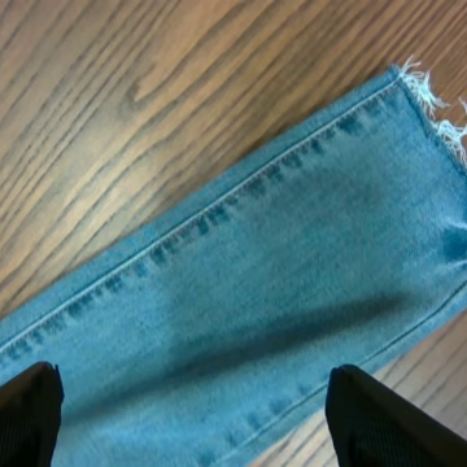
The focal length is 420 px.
What's the approach distance from the fingertips to the frayed hem seen at (414, 78)? (in millimeters) Roughly is fine. about 156 mm
What is the remaining forward travel for the fingers to reach the jeans seen at (340, 244)? (in millimeters) Roughly is fine. about 132 mm
How much lateral travel brings the tool tip in line with the frayed hem seen at (414, 78)? (in millimeters) Roughly is fine. 112 mm to the right
Looking at this wrist-camera photo, should the end effector go up or down to be pointed right at the frayed hem seen at (414, 78)? up
How far must I translate sideways so my jaws align with the jeans seen at (340, 244)? (in millimeters) Roughly is fine. 78 mm to the right
